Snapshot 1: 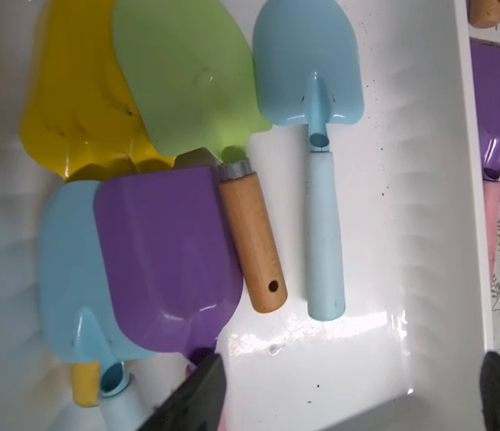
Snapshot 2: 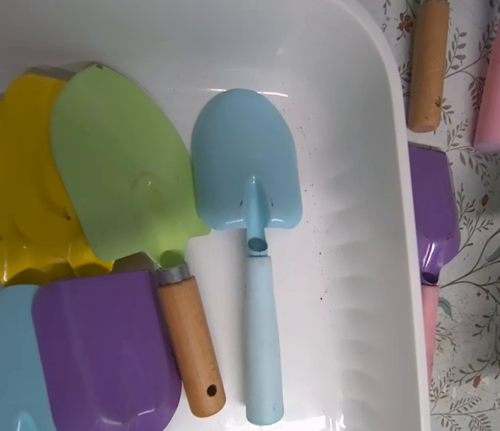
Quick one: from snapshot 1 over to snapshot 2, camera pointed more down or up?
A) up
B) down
A

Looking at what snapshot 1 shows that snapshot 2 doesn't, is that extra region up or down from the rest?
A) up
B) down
B

